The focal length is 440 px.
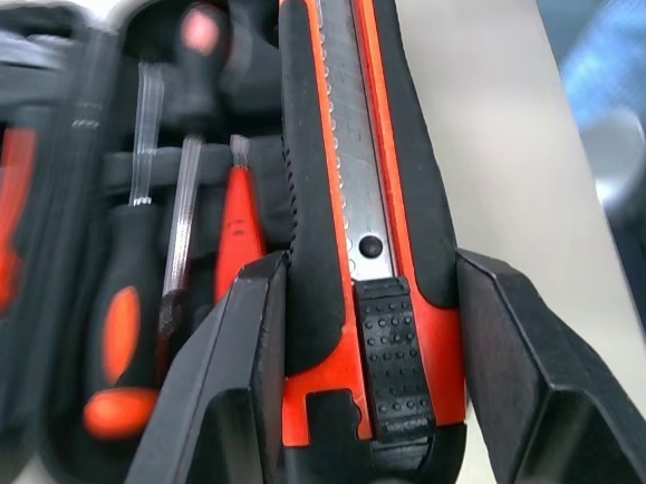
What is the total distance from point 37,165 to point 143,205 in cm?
5.0

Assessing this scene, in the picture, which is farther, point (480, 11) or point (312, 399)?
point (480, 11)

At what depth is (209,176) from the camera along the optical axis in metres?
0.183

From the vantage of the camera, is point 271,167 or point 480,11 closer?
point 271,167

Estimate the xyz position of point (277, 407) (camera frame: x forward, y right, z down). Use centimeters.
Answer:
(7.8, -0.8, 2.9)

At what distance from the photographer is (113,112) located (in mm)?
204

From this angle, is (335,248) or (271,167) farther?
(271,167)

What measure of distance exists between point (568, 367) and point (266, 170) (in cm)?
14.2

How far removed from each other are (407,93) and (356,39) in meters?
0.022

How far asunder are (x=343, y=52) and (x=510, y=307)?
3.26 inches

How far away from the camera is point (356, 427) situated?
0.087m

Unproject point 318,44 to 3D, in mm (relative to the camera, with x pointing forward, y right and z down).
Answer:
(120, -1, -54)

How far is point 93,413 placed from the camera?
0.140 meters

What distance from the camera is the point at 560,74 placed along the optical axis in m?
0.231

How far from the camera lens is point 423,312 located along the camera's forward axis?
0.095 metres

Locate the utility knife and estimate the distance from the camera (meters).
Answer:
(362, 196), 0.106 meters

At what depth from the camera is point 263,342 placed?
0.068 meters

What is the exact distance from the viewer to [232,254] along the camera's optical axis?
0.164 m
